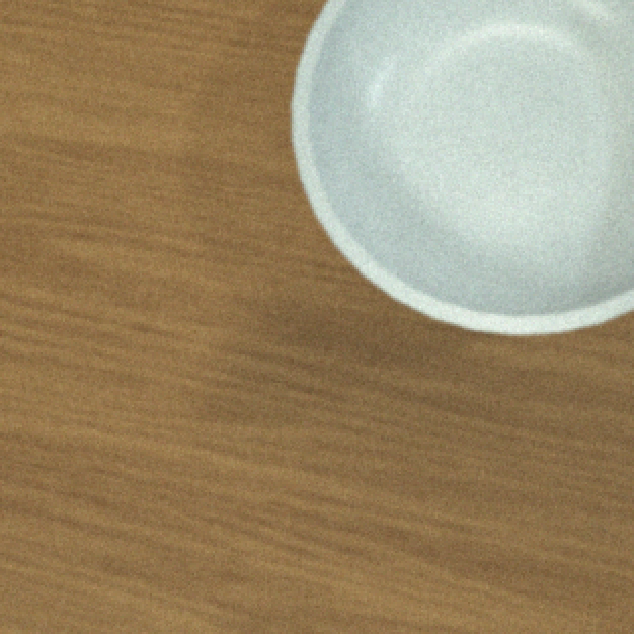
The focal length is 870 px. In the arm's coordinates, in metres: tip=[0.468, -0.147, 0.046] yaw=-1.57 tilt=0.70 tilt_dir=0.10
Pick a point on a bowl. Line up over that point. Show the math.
Bowl: at (525, 118)
Spot straight below the gripper: (335, 575)
Offset right in the picture ≈ 0.039 m
Offset up in the picture ≈ 0.087 m
Picture right, in the arm's axes = (cos(yaw), sin(yaw)) = (cos(-1.57), sin(-1.57)) = (0.001, -1.000)
Picture up, in the arm's axes = (-sin(yaw), cos(yaw)) = (1.000, 0.001)
Move = offset right × picture right + offset up × picture up = 0.039 × (0.001, -1.000) + 0.087 × (1.000, 0.001) = (0.087, -0.039) m
Target = tip + move = (0.468, -0.147) + (0.087, -0.039) = (0.555, -0.186) m
Distance to move = √(0.087² + (-0.039)²) = 0.095 m
Lined up before the move (within 0.02 m)? 0.095 ≥ 0.02, so no
